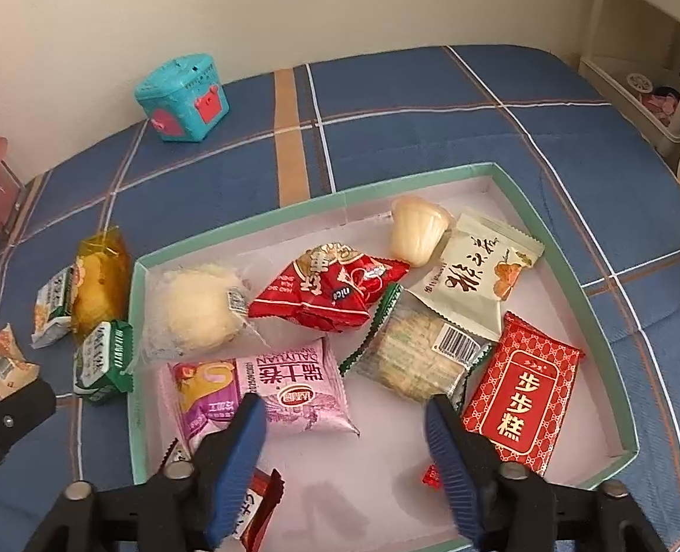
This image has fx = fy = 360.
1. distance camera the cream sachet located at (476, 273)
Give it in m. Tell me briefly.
Estimated at 0.212m.
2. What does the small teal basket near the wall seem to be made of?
Molded plastic
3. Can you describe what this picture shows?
A gripper is positioned over a shallow, green-rimmed box of individually wrapped snacks, with a few more packets and a small teal basket lying outside it.
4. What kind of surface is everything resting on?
Everything rests on a surface covered with a blue cloth patterned with white and brown lines.
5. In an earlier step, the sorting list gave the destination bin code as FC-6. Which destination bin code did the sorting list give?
The sorting list gave the bin code FC-6.
